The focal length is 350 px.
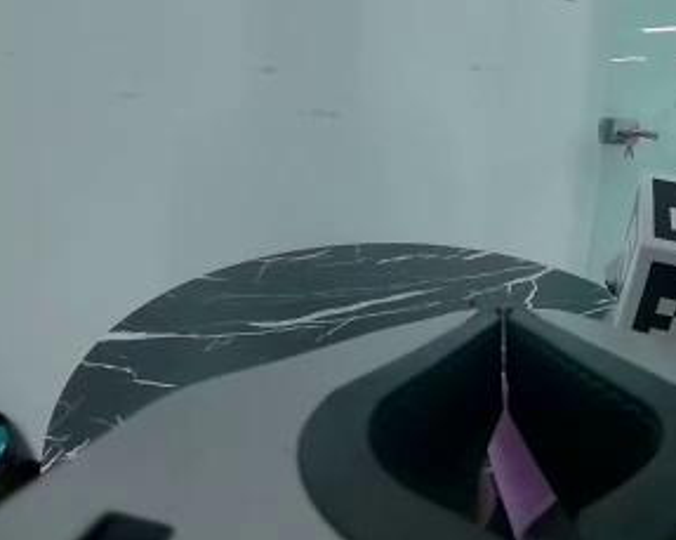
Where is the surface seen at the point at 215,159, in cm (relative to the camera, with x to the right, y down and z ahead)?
(-25.0, -20.1, 72.8)

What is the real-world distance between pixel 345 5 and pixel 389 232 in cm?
51.4

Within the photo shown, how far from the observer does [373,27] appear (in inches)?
25.74

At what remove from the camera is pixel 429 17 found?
65.1cm

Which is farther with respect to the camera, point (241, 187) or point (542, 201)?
point (542, 201)

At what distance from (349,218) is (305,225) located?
97 mm

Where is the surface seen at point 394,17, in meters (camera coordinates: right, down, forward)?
(0.081, -0.533, 0.647)

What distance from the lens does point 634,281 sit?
4.61 inches

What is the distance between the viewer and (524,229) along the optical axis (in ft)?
2.998

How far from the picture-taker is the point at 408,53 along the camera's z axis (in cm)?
68.4

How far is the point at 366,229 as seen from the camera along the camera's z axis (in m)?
0.832

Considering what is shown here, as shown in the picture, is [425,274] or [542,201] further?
[542,201]

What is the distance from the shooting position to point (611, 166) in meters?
0.762

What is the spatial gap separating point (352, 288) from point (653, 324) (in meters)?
0.532

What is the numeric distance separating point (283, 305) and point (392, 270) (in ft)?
0.700

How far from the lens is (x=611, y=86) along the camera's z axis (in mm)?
738

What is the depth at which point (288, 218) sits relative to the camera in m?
0.794

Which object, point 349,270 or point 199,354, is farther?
point 349,270

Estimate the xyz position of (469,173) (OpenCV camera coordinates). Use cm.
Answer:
(31.5, -23.0, 82.2)

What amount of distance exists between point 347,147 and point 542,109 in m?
0.545

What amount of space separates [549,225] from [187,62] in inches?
39.39
